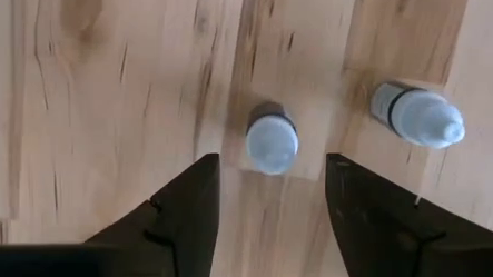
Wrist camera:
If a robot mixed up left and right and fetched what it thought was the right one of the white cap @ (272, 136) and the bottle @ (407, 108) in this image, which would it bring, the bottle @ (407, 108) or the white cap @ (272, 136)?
The white cap.
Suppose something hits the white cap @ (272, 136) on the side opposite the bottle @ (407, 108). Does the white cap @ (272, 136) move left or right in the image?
Right.
